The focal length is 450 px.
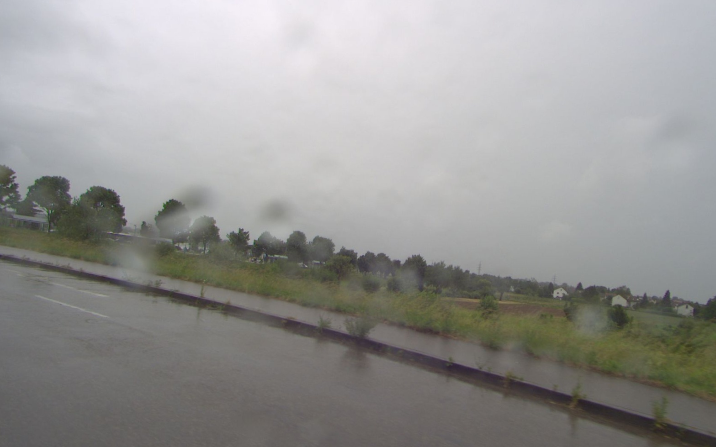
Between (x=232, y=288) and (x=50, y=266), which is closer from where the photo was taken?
(x=232, y=288)

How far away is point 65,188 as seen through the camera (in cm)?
8230

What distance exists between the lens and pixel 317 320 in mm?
10543

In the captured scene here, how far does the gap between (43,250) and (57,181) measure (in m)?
73.5

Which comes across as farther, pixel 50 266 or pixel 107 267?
pixel 107 267

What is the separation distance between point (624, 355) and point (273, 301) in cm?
887

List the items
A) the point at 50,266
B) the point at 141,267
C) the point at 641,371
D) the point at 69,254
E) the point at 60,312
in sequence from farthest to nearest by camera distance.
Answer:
the point at 69,254, the point at 141,267, the point at 50,266, the point at 60,312, the point at 641,371

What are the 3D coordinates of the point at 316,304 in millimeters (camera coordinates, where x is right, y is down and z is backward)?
(-1113, 2135, -12219)

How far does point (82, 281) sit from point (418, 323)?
1028 cm

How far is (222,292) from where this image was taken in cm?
1373

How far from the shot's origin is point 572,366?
7.90m

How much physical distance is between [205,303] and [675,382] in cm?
999

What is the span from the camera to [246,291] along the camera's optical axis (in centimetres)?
1397

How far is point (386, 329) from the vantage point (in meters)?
10.3

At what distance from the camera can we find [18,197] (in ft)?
248

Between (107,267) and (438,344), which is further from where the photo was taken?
(107,267)

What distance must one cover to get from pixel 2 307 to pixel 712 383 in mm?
11814

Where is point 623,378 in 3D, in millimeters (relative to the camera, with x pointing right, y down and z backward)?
(4549, 2561, -7328)

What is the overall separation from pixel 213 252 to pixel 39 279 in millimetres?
63687

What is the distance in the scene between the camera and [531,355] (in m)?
8.44

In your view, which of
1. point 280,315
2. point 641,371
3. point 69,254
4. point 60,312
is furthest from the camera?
point 69,254

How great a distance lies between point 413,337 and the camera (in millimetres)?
9877

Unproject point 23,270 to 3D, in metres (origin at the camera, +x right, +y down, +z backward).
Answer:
(-10.91, 1.50, -15.38)
